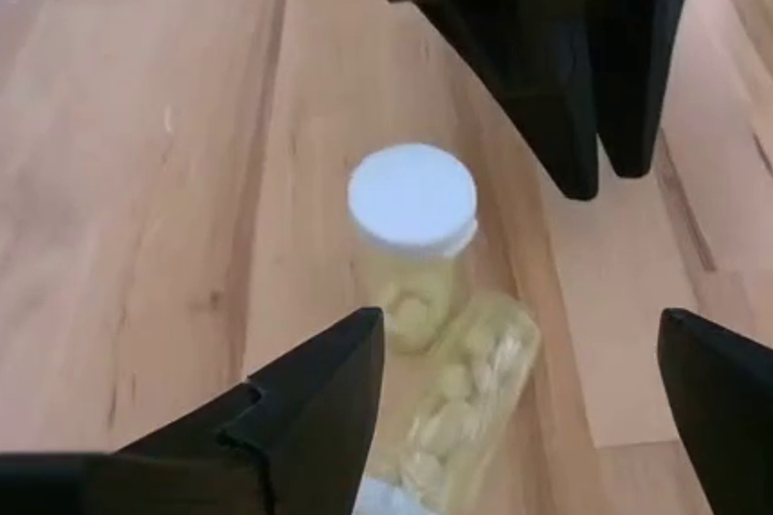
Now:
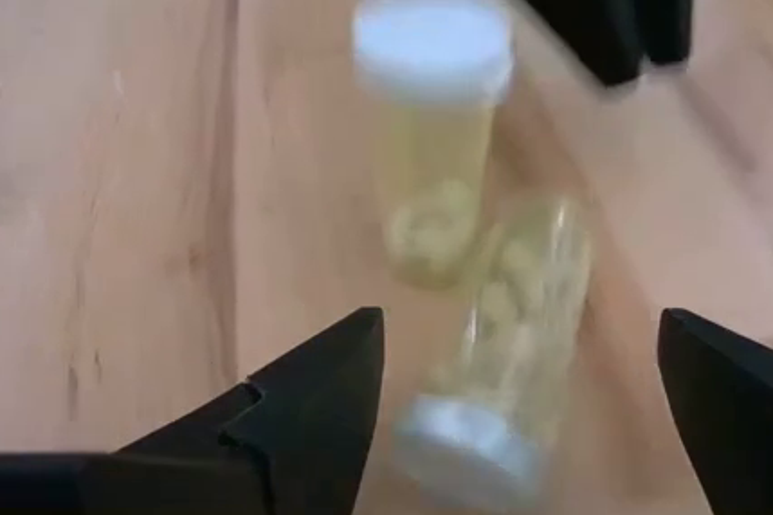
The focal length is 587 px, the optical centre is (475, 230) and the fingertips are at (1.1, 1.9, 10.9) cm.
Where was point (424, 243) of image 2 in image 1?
[403, 318]
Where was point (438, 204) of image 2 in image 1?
[419, 286]
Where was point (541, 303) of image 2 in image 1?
[489, 386]
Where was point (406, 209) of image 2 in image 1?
[393, 286]
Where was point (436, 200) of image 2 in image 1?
[418, 283]
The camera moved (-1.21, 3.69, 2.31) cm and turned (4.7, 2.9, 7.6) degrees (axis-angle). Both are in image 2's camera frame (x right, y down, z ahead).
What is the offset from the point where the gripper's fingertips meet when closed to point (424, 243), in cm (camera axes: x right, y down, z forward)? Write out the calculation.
Same point in image 1: (403, 318)
Lens distortion: small
Without the rotation = (403, 318) rotated by (-4.7, -2.9, -7.6) degrees = (387, 380)
Disparity in y = 380 - 243 = 137 px
Pixels from centre = 380 - 230 = 150 px
Depth = (focal length · move down - pixels from centre · move ahead) / disparity = (587 · 3.69 - 150 · 2.31) / 137 = (2166.03 - 346.5) / 137 = 1819.53 / 137 = 13.3 cm
Right of the camera = (x - centre x) · depth / focal length = (424 - 475) · 13.3 / 587 = -1.2 cm
Down from the camera = (y - centre y) · depth / focal length = (243 - 230) · 13.3 / 587 = 0.3 cm
Offset = (right, down, depth) - fingertips = (-1.2, 0.3, 13.3) - (1.1, 1.9, 10.9) = (-2.3, -1.6, 2.4) cm
Would closing now pinch that exact spot? no
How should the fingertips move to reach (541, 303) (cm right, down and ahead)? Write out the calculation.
Same point in image 1: (489, 386)
Lens distortion: small
Without the rotation = (489, 386) rotated by (-4.7, -2.9, -7.6) degrees = (484, 437)
Disparity in y = 437 - 303 = 134 px
Pixels from centre = 437 - 230 = 207 px
Depth = (focal length · move down - pixels from centre · move ahead) / disparity = (587 · 3.69 - 207 · 2.31) / 134 = (2166.03 - 478.17) / 134 = 1687.86 / 134 = 12.6 cm
Right of the camera = (x - centre x) · depth / focal length = (541 - 475) · 12.6 / 587 = 1.4 cm
Down from the camera = (y - centre y) · depth / focal length = (303 - 230) · 12.6 / 587 = 1.6 cm
Offset = (right, down, depth) - fingertips = (1.4, 1.6, 12.6) - (1.1, 1.9, 10.9) = (0.3, -0.3, 1.7) cm
Would closing now pinch that exact spot? no
